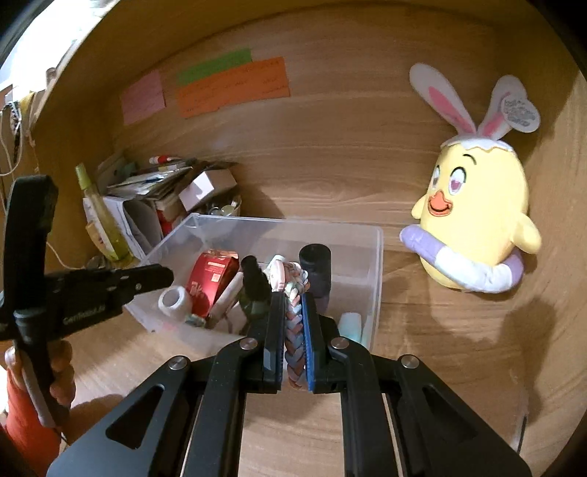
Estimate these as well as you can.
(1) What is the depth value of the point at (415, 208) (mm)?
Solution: That's 304 millimetres.
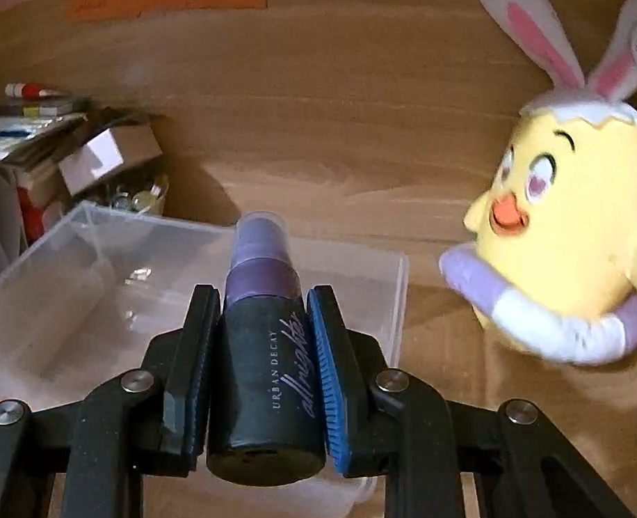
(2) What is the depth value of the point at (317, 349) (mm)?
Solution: That's 96 millimetres.
